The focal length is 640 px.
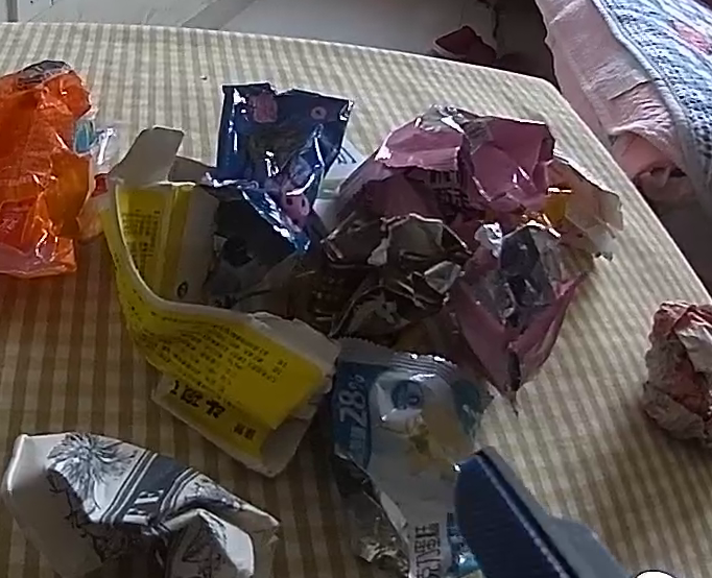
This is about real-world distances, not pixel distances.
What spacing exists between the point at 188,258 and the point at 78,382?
0.213 feet

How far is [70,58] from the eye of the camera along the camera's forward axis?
386 mm

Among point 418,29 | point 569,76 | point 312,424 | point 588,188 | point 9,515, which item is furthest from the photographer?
point 418,29

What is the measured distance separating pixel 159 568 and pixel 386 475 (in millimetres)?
80

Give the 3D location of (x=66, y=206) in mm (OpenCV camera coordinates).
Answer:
(-125, -37, 258)

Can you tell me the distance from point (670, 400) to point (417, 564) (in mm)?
168

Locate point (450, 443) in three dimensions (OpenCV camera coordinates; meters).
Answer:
(0.035, 0.054, 0.221)

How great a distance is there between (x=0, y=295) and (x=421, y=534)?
0.19m

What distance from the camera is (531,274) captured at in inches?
8.57

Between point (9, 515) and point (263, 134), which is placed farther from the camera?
point (263, 134)

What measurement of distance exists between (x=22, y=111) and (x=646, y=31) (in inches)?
29.50

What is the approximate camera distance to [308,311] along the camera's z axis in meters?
0.22

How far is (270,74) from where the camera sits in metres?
0.43

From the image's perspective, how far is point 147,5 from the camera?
108.8cm

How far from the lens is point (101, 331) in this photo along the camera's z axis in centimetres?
24.3

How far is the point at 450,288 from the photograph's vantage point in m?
0.22

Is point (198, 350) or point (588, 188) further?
point (588, 188)

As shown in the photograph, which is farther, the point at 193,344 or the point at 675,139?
the point at 675,139

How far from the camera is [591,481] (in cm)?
26.3

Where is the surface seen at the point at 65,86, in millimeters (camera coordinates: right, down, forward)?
(-128, -93, 258)

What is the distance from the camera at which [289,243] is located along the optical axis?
0.670 feet

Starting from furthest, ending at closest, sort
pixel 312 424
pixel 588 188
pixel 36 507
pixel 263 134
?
pixel 588 188, pixel 263 134, pixel 312 424, pixel 36 507
